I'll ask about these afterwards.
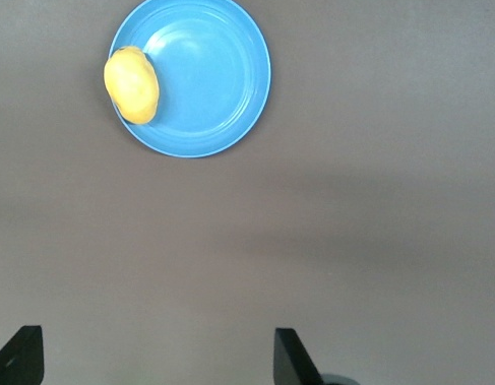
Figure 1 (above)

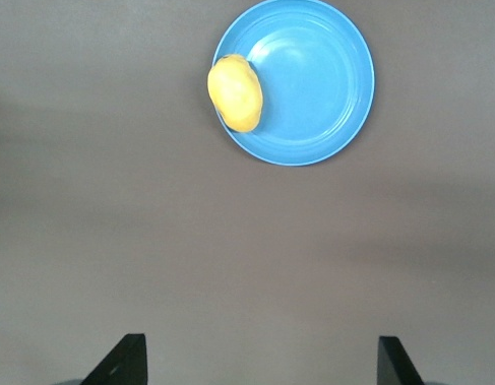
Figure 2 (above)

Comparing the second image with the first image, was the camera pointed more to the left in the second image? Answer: yes
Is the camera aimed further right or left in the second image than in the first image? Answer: left
